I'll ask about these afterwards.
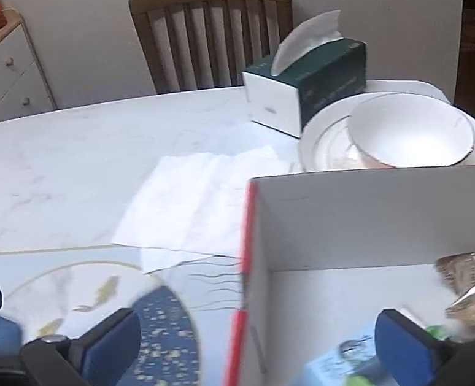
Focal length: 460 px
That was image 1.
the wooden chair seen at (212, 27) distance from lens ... 122.6 centimeters
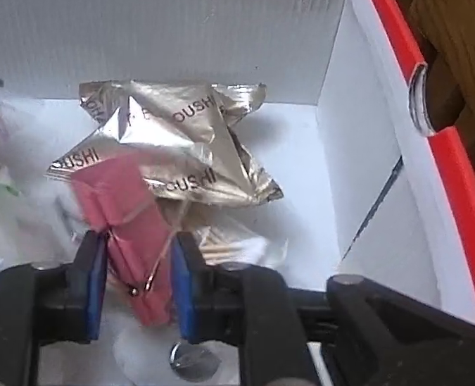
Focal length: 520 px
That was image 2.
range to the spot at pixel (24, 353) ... 6.5 centimeters
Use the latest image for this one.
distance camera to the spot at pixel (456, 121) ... 42.0 centimeters
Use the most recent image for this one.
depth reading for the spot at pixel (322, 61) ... 27.0 centimeters
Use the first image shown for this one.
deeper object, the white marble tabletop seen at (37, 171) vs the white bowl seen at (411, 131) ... The white marble tabletop
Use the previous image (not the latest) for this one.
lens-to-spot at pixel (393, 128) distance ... 41.6 centimeters
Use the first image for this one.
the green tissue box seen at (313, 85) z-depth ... 51.2 centimeters
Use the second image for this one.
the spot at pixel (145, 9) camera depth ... 23.6 centimeters
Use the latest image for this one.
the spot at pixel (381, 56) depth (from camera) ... 19.1 centimeters
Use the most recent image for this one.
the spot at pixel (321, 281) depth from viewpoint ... 23.7 centimeters
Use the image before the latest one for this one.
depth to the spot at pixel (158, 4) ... 115.9 centimeters
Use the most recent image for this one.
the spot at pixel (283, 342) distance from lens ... 7.5 centimeters
